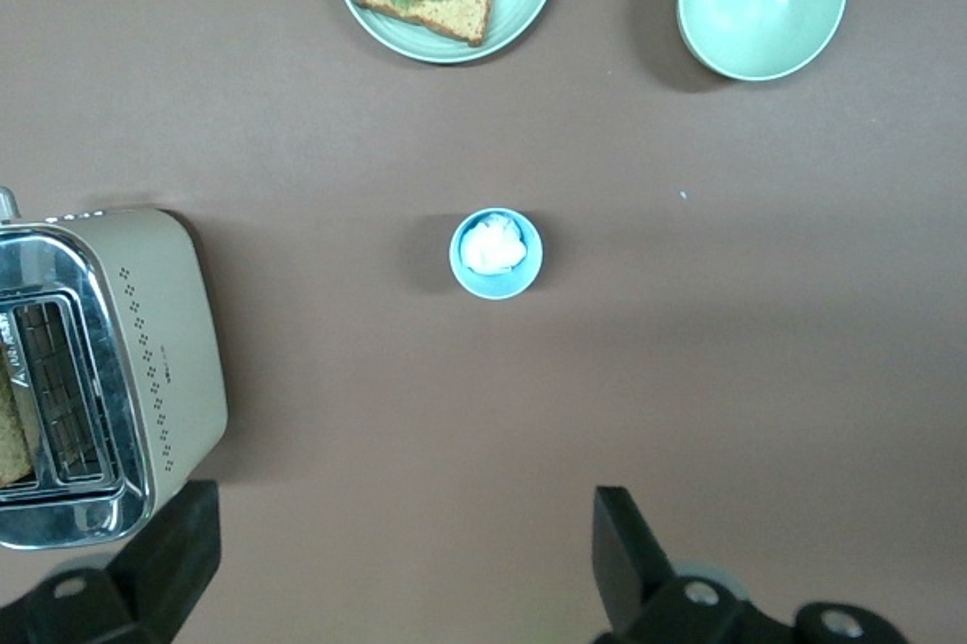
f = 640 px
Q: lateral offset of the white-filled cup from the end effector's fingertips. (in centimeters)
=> 5.3 centimetres right
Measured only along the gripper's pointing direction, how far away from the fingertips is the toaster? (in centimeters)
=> Roughly 34.7 centimetres
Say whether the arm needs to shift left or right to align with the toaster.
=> Left
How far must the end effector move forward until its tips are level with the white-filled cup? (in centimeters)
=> Roughly 41.1 centimetres
